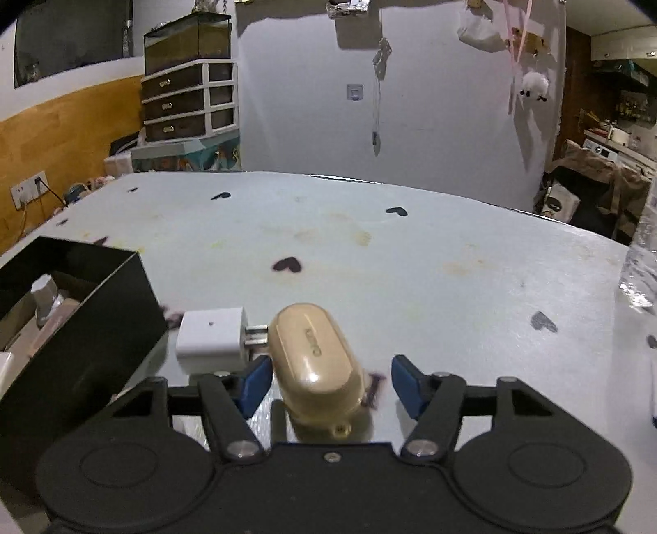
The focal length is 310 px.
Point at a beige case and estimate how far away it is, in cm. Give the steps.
Position in the image: (316, 362)
Opposite edges: (281, 394), (351, 349)
Size in the image = √((351 - 281)² + (394 - 349)²) = 83 px
Actual size ≈ 4.2 cm
Depth = focal length × actual size / size in the image = 310 × 4.2 / 83 = 15.7 cm
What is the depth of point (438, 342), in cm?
20.4
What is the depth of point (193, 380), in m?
0.175
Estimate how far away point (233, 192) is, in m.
0.431
